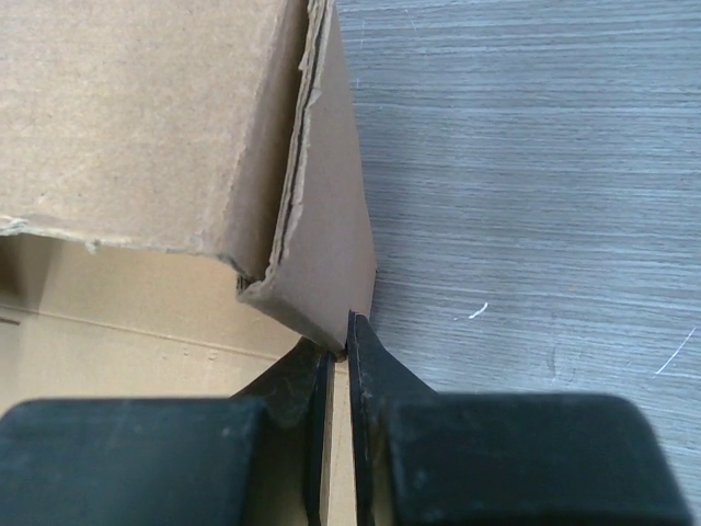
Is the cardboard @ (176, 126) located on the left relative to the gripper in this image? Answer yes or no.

Yes.

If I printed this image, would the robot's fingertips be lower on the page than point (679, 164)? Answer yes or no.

Yes.

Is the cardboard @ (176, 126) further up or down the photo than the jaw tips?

Up.

